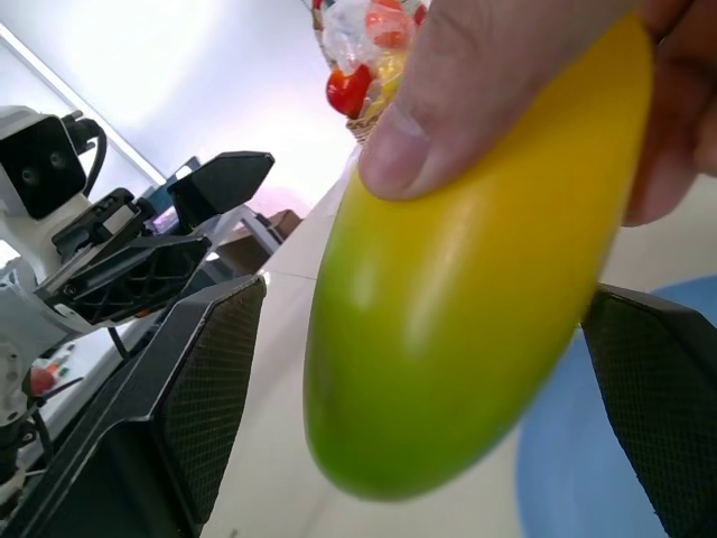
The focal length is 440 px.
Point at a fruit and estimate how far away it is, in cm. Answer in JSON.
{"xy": [454, 291], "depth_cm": 7.1}
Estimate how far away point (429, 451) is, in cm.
8.0
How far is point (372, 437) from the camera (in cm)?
8.3
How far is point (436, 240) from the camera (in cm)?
7.3
